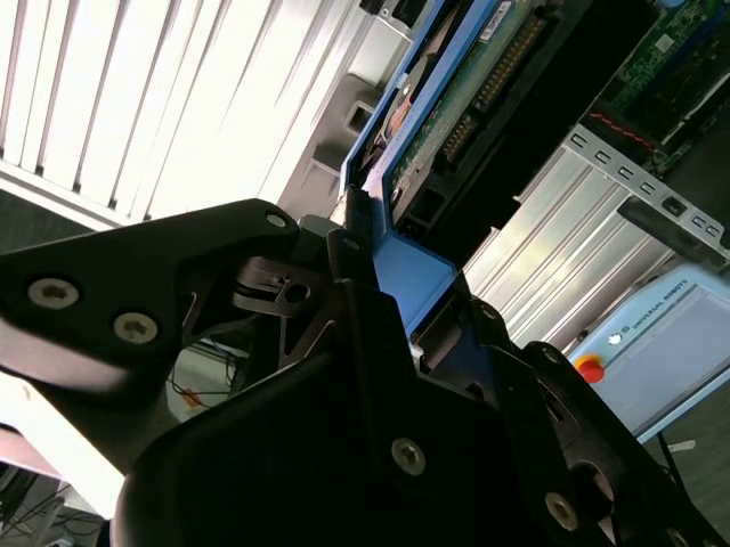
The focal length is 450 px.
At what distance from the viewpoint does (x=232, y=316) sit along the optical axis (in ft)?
0.34

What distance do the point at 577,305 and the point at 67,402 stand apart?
606mm

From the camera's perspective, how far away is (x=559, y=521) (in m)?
0.07

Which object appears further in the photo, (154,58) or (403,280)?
(154,58)

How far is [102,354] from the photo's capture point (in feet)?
0.20

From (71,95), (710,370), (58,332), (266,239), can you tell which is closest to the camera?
(58,332)

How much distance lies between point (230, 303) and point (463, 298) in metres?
0.07

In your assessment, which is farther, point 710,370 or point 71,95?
point 710,370

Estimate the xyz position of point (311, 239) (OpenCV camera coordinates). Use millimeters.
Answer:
(-13, -8, 118)

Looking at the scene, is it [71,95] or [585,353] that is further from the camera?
[585,353]

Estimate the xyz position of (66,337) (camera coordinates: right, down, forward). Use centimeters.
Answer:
(-4.1, 0.9, 6.2)

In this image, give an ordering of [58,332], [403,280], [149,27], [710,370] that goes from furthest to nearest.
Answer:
1. [710,370]
2. [149,27]
3. [403,280]
4. [58,332]

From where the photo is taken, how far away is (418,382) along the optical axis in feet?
0.27

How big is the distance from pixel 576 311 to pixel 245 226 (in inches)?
22.60

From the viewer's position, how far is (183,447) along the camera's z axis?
0.191 ft

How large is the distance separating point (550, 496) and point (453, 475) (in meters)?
0.02

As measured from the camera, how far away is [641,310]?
1.740ft

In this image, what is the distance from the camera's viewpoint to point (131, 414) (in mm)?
68

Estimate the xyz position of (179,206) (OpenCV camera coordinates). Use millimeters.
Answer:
(-208, -72, 509)

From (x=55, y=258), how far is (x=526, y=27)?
0.11 metres

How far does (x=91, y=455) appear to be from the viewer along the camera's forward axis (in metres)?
0.06

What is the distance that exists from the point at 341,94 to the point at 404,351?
15.79 inches

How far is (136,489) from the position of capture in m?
0.05
